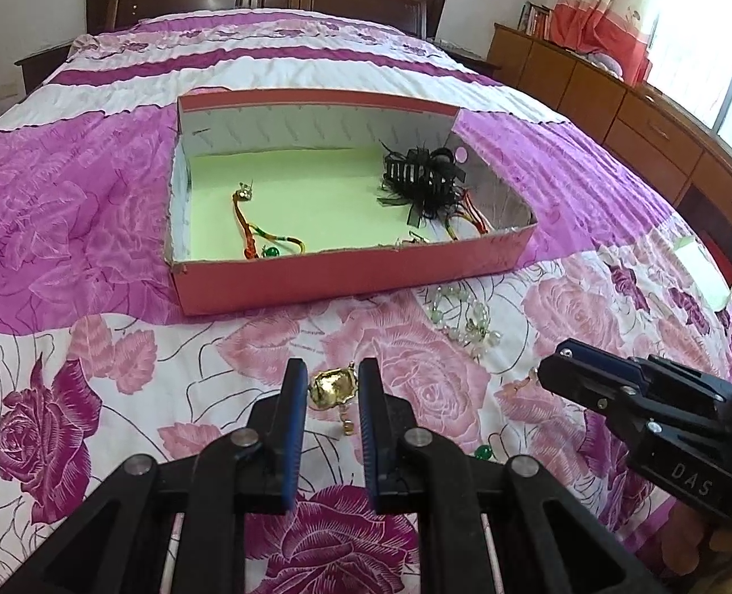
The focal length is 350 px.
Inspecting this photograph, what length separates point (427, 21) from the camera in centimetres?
162.3

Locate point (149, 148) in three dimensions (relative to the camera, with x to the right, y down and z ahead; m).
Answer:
(-0.219, -0.153, 0.283)

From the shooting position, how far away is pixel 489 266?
10.64 inches

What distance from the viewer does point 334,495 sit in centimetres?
14.9

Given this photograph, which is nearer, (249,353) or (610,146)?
(249,353)

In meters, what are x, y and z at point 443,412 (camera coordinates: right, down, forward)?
(0.046, 0.067, 0.193)

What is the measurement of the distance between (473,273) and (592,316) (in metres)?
0.126

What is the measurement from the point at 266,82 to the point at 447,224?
1.399 ft

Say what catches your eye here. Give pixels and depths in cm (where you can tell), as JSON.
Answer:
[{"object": "wooden dresser", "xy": [637, 117]}, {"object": "pale bead bracelet", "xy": [461, 310]}, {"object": "black bow hair clip", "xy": [418, 177], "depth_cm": 31.0}, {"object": "red cardboard box", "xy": [336, 279], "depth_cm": 21.1}, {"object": "gold brooch", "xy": [333, 387], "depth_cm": 12.4}, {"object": "floral pink bedspread", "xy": [52, 242], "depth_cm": 19.6}]

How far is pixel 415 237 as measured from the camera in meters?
0.287

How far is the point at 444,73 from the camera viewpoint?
89.7cm

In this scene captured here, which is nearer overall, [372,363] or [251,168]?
[372,363]

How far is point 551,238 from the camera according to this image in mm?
338

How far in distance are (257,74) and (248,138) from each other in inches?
14.03

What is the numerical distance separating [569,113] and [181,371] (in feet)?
6.900

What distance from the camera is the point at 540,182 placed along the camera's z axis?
43.1cm

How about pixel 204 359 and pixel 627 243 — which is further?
pixel 627 243

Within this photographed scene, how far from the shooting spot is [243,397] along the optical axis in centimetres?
17.1
